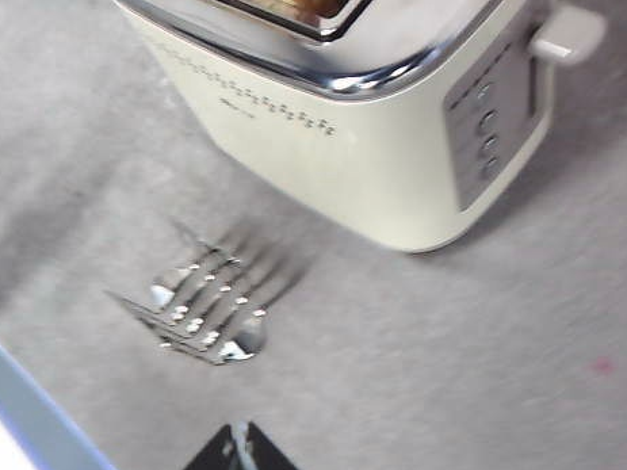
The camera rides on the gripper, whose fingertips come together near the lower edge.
| the rack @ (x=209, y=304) distance along gripper axis | 35.1 cm |
| distance from fingertips to the toaster | 21.2 cm |
| side shift to align with the rack | 2.4 cm to the left |
